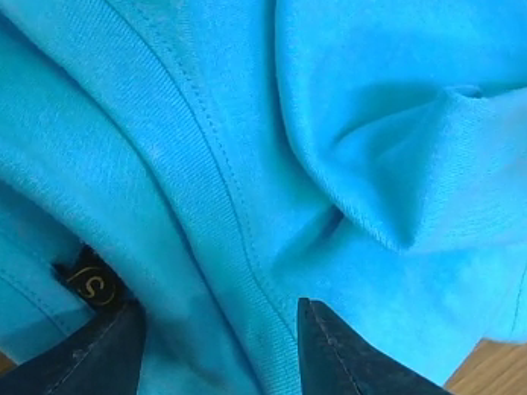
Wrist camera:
<question>Is the fabric at [347, 91] to the left or right of the small dark label in the image?</question>
<answer>right</answer>
<question>The fabric at [347, 91] is the goal: which vertical direction on screen gets the small dark label there?</question>
<answer>up</answer>
<question>Would 4 inches of travel straight ahead put the fingertips further forward than the fabric at [347, 91]?</question>
<answer>yes</answer>
